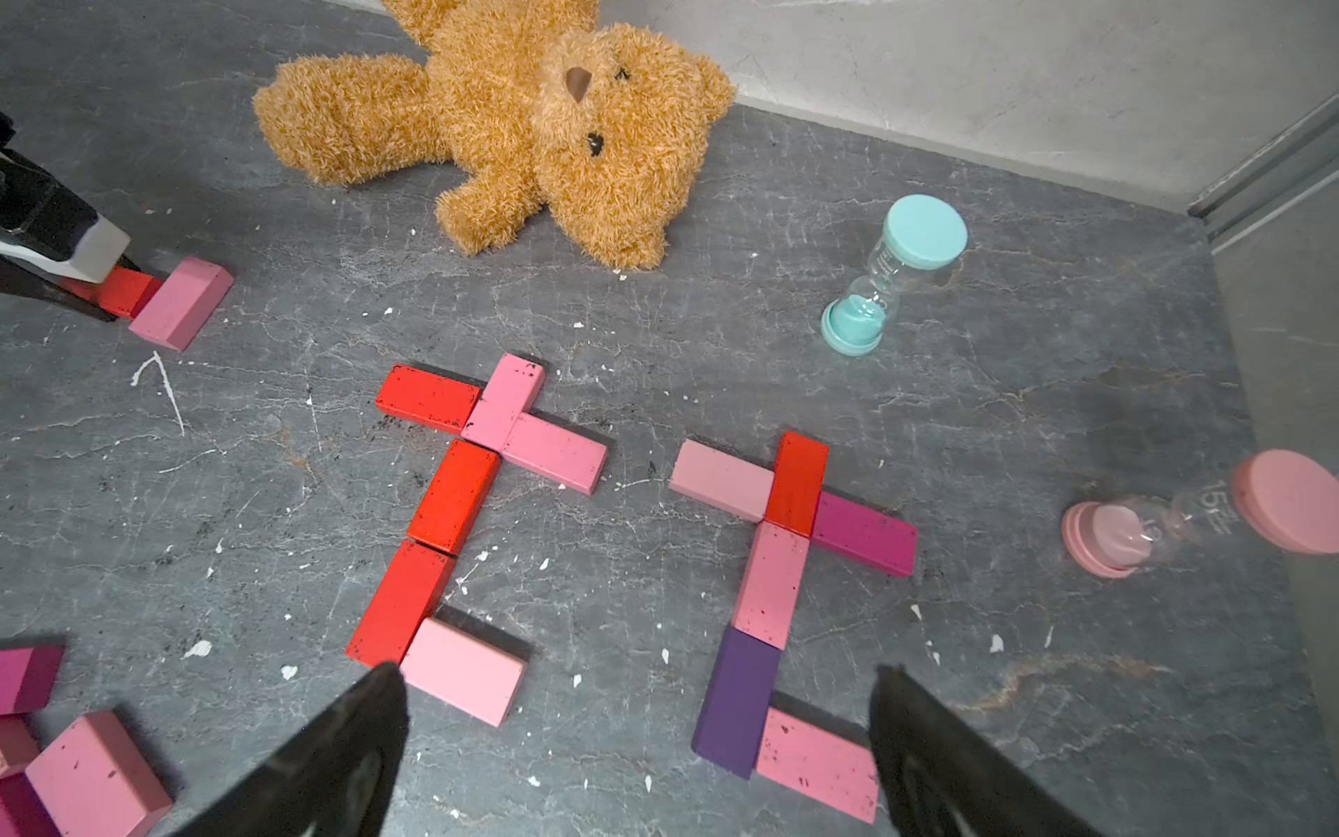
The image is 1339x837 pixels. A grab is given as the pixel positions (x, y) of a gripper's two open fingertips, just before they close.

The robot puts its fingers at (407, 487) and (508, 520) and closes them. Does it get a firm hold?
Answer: Yes

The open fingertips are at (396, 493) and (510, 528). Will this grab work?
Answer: Yes

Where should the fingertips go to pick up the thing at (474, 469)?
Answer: [[403, 475], [517, 524]]

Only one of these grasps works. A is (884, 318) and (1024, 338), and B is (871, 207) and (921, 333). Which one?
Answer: B

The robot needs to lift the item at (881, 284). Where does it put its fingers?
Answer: [[853, 234], [946, 297]]

